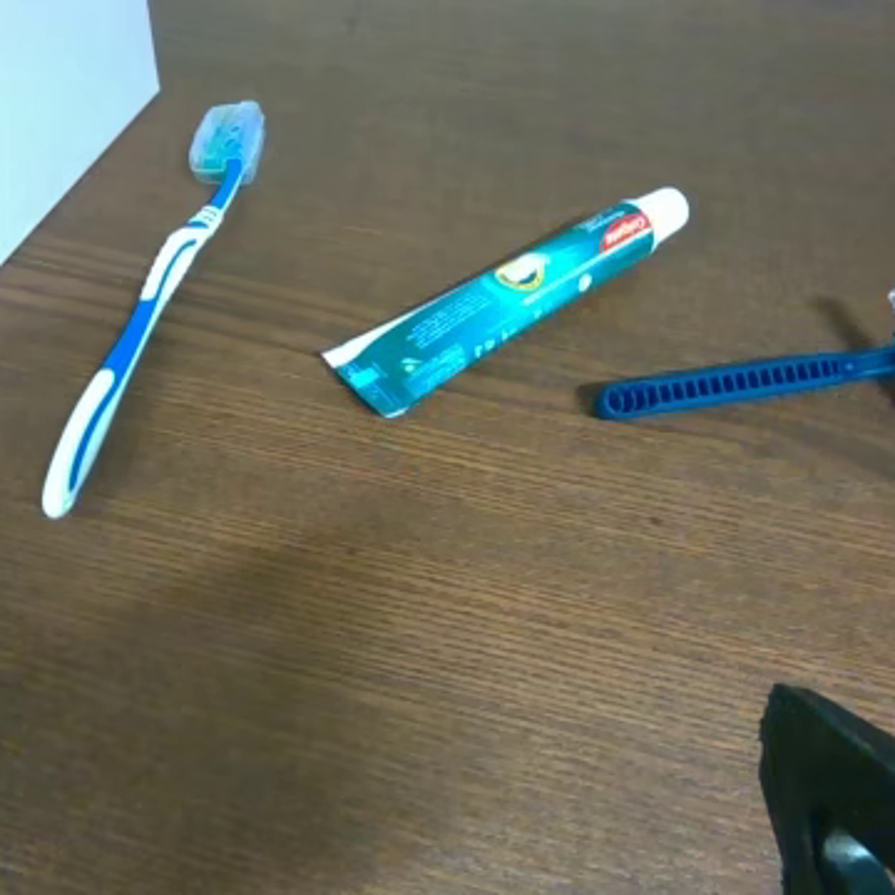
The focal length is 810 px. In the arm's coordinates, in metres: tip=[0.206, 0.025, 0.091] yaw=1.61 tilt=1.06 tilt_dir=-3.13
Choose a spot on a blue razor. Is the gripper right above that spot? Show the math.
Blue razor: at (692, 389)
Going straight down, the gripper lands at: (310, 876)
Gap right in the image ≈ 0.118 m
Gap up in the image ≈ 0.139 m
Image right, in the arm's axes = (cos(yaw), sin(yaw)) = (cos(1.61), sin(1.61)) = (-0.039, 0.999)
Image up, in the arm's axes = (-sin(yaw), cos(yaw)) = (-0.999, -0.039)
Move = gap right · image right + gap up · image up = 0.118 · (-0.039, 0.999) + 0.139 · (-0.999, -0.039) = (-0.143, 0.112) m
Target = tip + move = (0.206, 0.025) + (-0.143, 0.112) = (0.063, 0.137) m
Distance to move = √((-0.143)² + 0.112²) = 0.182 m
Lined up (within 0.02 m)? 0.182 ≥ 0.02, so no
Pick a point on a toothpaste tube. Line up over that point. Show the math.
Toothpaste tube: at (421, 349)
Going straight down, the gripper lands at: (310, 876)
Gap right in the image ≈ 0.031 m
Gap up in the image ≈ 0.147 m
Image right, in the arm's axes = (cos(yaw), sin(yaw)) = (cos(1.61), sin(1.61)) = (-0.039, 0.999)
Image up, in the arm's axes = (-sin(yaw), cos(yaw)) = (-0.999, -0.039)
Move = gap right · image right + gap up · image up = 0.031 · (-0.039, 0.999) + 0.147 · (-0.999, -0.039) = (-0.148, 0.025) m
Target = tip + move = (0.206, 0.025) + (-0.148, 0.025) = (0.058, 0.050) m
Distance to move = √((-0.148)² + 0.025²) = 0.150 m
Lined up before the move (within 0.02 m)? 0.150 ≥ 0.02, so no
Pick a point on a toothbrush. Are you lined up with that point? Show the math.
Toothbrush: at (227, 145)
Going straight down, the gripper lands at: (310, 876)
Gap right in the image ≈ -0.040 m
Gap up in the image ≈ 0.251 m
Image right, in the arm's axes = (cos(yaw), sin(yaw)) = (cos(1.61), sin(1.61)) = (-0.039, 0.999)
Image up, in the arm's axes = (-sin(yaw), cos(yaw)) = (-0.999, -0.039)
Move = gap right · image right + gap up · image up = -0.040 · (-0.039, 0.999) + 0.251 · (-0.999, -0.039) = (-0.249, -0.050) m
Target = tip + move = (0.206, 0.025) + (-0.249, -0.050) = (-0.043, -0.025) m
Distance to move = √((-0.249)² + (-0.050)²) = 0.254 m
Lined up (within 0.02 m)? 0.254 ≥ 0.02, so no
